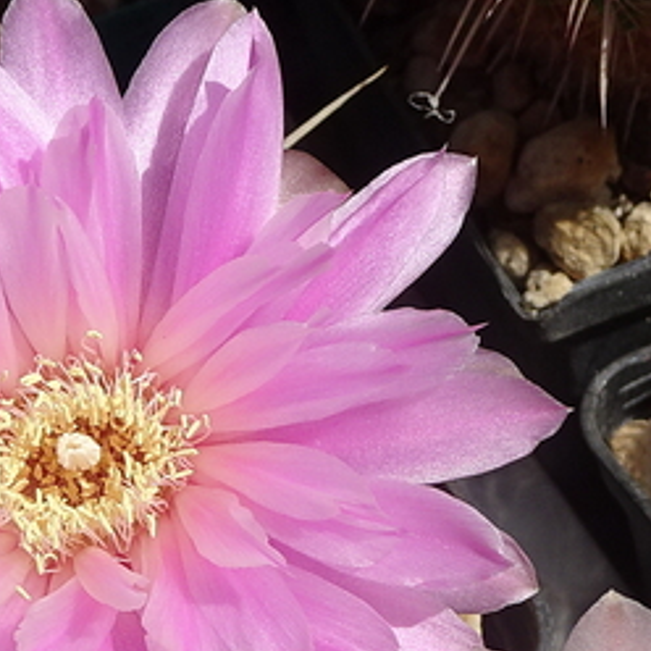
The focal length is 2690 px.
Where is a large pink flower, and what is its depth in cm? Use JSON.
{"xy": [64, 447], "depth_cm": 21.2}
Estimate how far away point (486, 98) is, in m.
0.287
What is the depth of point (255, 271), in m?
0.202
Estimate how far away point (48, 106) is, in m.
0.210
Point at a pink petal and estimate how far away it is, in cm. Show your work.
Location: (221, 164)
Edge pixels: (158, 313), (263, 24)
Size in the image = sqrt((263 - 158)**2 + (313 - 24)**2) = 307 px
True size ~ 2.3 cm
Depth = focal length * true size / size in the image = 2690 * 2.3 / 307 = 20.2 cm
